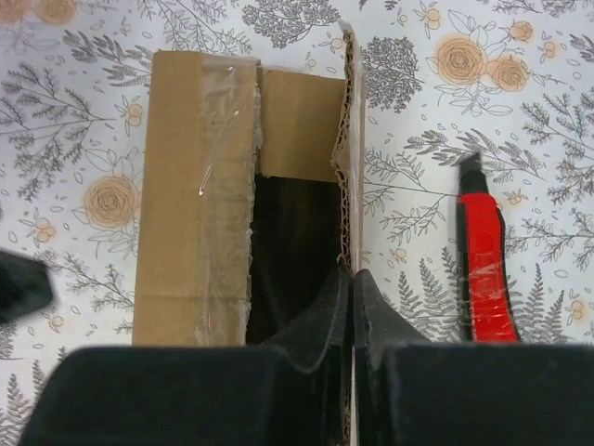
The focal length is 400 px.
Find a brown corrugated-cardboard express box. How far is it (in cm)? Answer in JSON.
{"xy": [223, 99], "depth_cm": 16.5}
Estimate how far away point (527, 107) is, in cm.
31.6
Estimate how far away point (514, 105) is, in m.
0.316
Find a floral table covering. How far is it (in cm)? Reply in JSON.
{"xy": [574, 87], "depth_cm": 31.9}
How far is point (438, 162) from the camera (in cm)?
30.9
